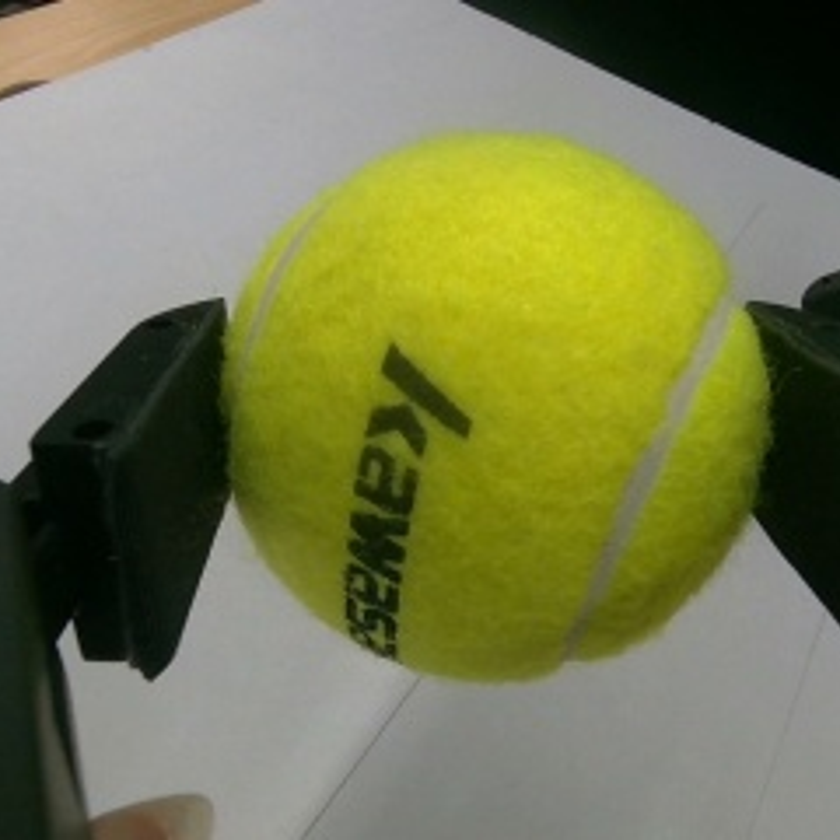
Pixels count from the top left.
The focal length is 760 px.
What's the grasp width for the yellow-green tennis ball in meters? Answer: 0.064
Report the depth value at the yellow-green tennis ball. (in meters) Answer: 0.076
